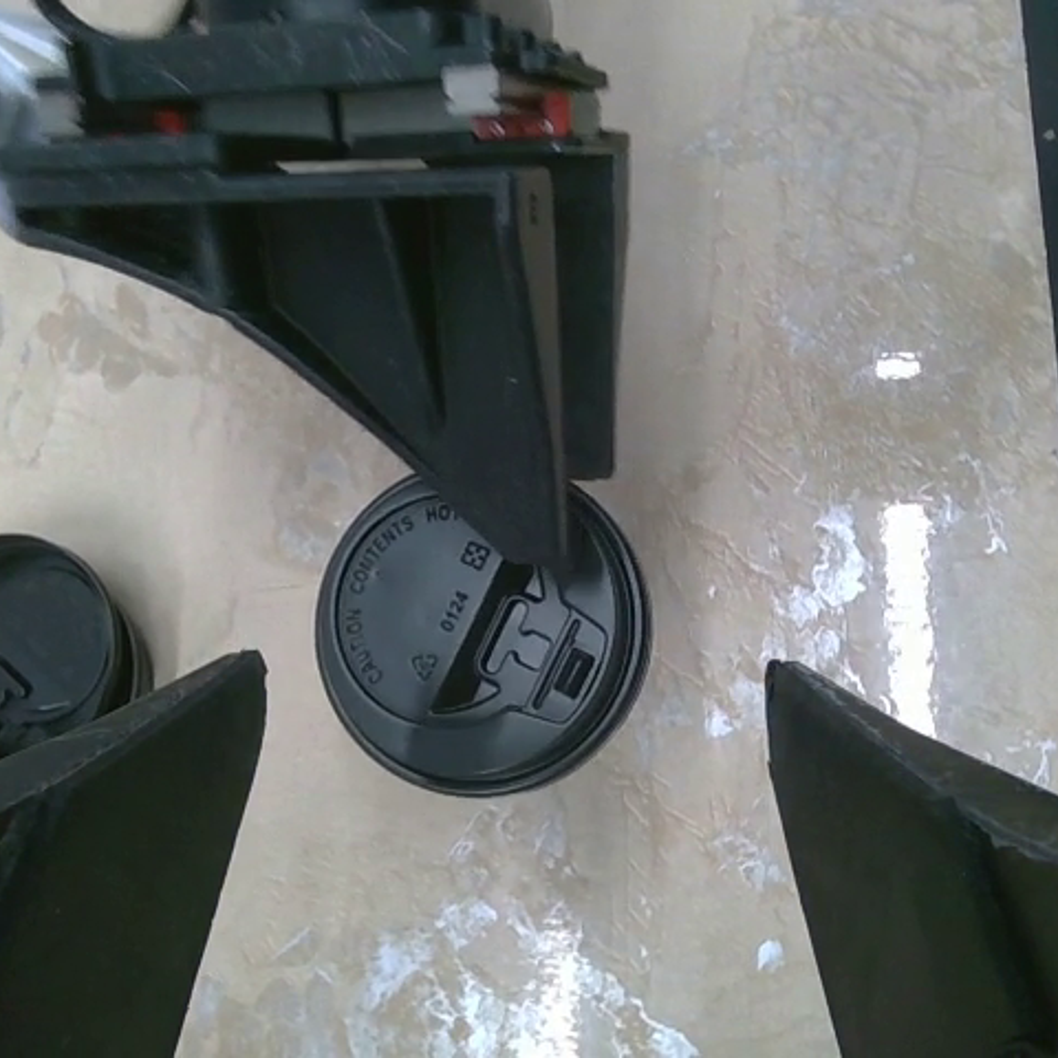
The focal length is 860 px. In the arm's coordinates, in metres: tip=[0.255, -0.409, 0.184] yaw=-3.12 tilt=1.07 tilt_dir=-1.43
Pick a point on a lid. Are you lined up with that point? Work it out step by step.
Lid: at (483, 673)
Spot straight below the gripper: (578, 691)
Gap right in the picture ≈ -0.023 m
Gap up in the picture ≈ 0.004 m
Picture right, in the arm's axes = (cos(yaw), sin(yaw)) = (cos(-3.12), sin(-3.12)) = (-1.000, -0.022)
Picture up, in the arm's axes = (-sin(yaw), cos(yaw)) = (0.022, -1.000)
Move = gap right × picture right + gap up × picture up = -0.023 × (-1.000, -0.022) + 0.004 × (0.022, -1.000) = (0.023, -0.003) m
Target = tip + move = (0.255, -0.409) + (0.023, -0.003) = (0.278, -0.412) m
Length of the move = √(0.023² + (-0.003)²) = 0.023 m
Lined up (within 0.02 m)? 0.023 ≥ 0.02, so no
